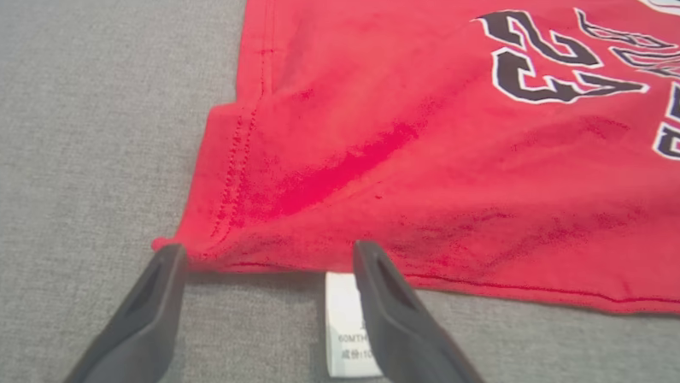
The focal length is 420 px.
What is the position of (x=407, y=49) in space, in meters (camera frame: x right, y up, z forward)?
(0.036, 0.077, 0.238)

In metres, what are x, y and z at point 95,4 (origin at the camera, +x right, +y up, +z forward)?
(-0.150, 0.116, 0.242)

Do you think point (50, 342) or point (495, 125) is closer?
point (50, 342)

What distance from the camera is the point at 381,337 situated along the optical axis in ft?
0.278

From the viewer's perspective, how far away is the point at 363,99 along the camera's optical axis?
194 millimetres

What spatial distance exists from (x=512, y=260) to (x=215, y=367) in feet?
0.357

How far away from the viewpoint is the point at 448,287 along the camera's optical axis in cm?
15.3

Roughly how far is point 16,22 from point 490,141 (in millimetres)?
263

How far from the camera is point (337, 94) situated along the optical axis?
0.626ft

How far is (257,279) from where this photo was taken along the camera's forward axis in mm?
144

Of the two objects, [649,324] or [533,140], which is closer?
[649,324]

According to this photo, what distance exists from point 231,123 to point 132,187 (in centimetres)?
4.6

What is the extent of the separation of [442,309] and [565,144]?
0.325 feet

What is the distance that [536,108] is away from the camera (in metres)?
0.220

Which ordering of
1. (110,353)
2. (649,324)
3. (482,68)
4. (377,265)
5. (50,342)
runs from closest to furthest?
(110,353), (377,265), (50,342), (649,324), (482,68)

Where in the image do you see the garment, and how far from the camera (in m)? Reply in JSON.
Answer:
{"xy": [499, 137], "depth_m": 0.188}

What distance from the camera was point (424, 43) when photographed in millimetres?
246

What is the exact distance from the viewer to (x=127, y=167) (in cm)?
16.0
